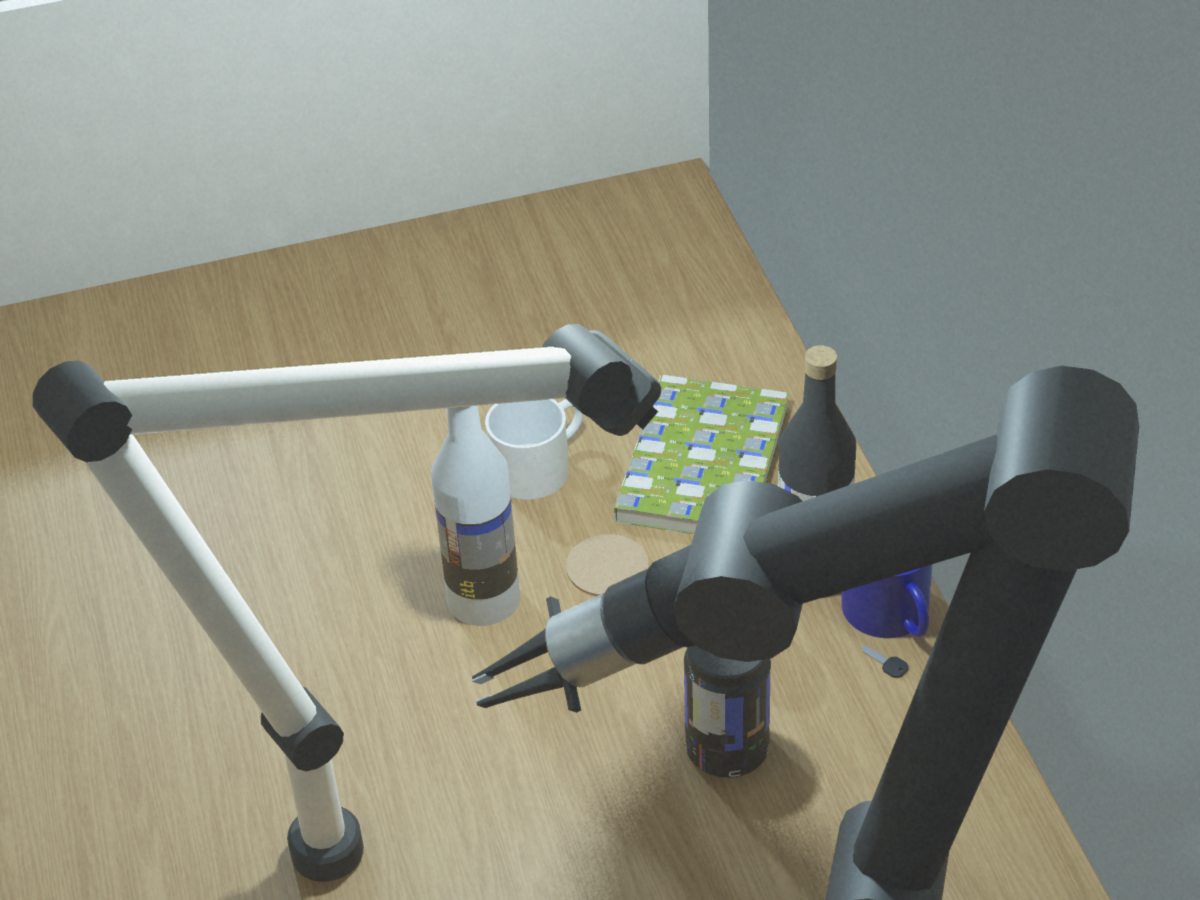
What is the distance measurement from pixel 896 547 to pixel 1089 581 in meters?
1.665

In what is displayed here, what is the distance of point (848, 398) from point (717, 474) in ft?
3.617

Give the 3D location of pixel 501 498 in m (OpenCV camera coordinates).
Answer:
(-0.096, 0.047, 2.234)

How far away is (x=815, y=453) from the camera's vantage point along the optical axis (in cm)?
221.4

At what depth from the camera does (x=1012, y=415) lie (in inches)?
61.82

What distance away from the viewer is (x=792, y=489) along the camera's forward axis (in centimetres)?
225.2

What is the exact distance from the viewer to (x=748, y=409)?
2524 millimetres

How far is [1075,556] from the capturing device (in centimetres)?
155.2

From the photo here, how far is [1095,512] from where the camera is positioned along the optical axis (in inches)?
59.84

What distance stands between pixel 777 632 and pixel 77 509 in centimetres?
102.7

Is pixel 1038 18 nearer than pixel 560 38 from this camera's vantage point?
No

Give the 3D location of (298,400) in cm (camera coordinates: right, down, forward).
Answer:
(-22.3, -3.7, 168.5)

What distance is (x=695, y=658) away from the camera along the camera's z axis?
2.101m

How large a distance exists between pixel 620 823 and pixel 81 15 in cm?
108.0

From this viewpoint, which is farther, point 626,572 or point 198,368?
point 198,368

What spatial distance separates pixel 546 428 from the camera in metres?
2.503

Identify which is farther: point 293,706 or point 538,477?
point 538,477
